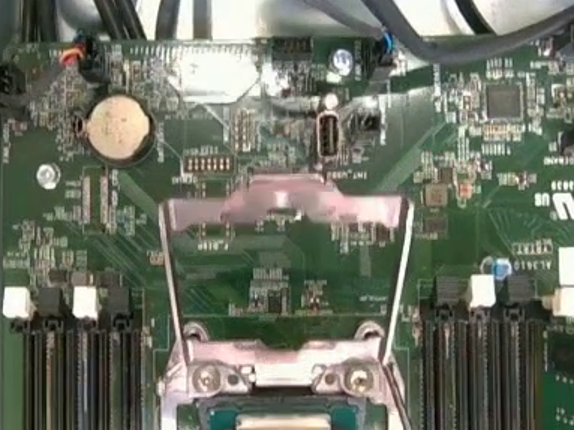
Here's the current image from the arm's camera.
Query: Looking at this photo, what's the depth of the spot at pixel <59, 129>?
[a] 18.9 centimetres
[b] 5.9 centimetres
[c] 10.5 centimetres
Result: a
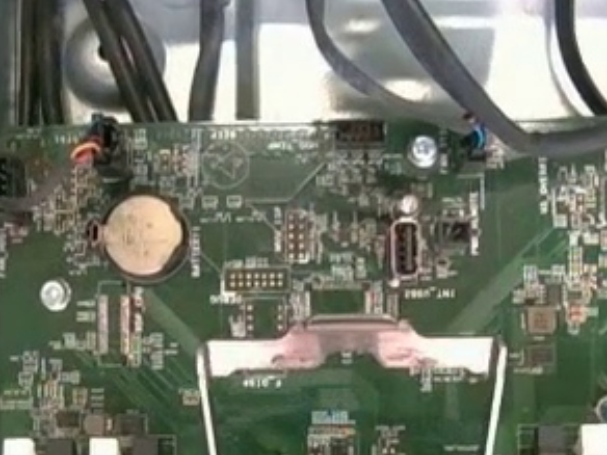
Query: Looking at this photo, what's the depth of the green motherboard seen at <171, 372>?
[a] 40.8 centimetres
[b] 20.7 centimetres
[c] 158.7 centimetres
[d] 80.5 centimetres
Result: b
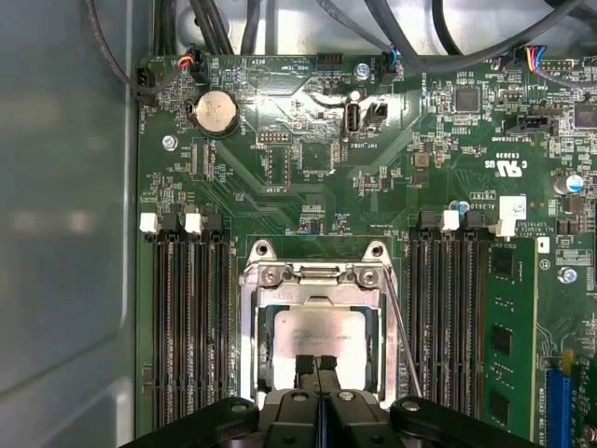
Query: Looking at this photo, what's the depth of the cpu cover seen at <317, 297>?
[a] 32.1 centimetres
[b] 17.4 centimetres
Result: b
